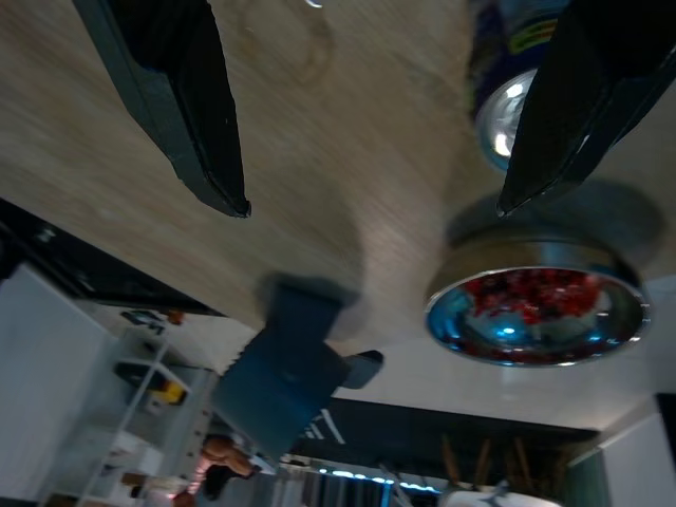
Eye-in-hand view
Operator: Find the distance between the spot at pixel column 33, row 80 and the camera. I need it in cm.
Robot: 31.2 centimetres
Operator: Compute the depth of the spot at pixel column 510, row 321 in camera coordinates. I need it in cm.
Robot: 38.5 centimetres
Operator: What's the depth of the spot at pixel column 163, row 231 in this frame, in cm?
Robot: 44.5 centimetres
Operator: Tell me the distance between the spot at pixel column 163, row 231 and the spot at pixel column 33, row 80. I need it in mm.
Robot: 174 millimetres
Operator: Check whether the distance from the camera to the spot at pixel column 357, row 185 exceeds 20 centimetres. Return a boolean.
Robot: true
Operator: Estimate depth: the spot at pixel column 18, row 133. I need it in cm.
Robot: 36.3 centimetres
